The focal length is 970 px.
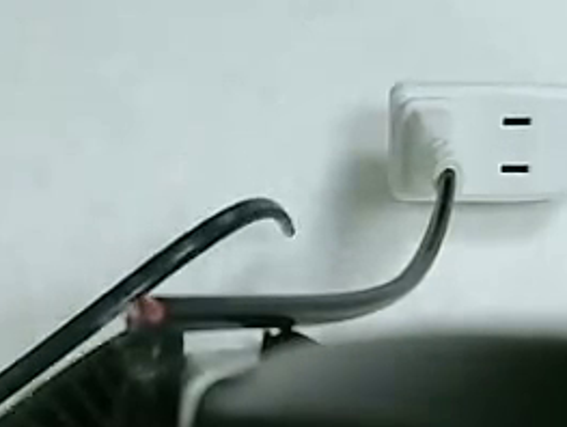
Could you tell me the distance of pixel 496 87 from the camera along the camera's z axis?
258 mm

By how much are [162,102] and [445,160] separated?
3.74 inches

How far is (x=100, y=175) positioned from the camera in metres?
0.287

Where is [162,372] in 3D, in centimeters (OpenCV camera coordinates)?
(-1.5, 2.0, 12.0)

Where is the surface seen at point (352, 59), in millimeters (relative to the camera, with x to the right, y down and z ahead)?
(22, -48, 306)

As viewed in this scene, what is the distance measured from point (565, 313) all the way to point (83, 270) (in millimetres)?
130

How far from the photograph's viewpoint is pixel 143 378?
11.8 centimetres

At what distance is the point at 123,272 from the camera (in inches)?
10.52

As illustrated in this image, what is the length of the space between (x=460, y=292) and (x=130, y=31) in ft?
0.467

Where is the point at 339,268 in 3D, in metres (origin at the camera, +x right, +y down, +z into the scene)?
(0.015, 0.015, 0.262)

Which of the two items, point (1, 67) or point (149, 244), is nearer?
point (149, 244)

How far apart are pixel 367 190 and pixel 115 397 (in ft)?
0.560

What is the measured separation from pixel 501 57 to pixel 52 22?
14.7 cm

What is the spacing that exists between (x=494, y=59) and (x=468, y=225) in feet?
0.207

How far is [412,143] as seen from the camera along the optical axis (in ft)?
0.851

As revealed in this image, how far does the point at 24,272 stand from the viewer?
0.887ft

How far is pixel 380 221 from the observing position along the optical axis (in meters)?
0.270

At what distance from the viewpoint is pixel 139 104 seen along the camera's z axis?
0.991 ft

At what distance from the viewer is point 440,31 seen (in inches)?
12.20

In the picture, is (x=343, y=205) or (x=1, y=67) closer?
(x=343, y=205)

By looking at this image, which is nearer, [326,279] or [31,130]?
[326,279]
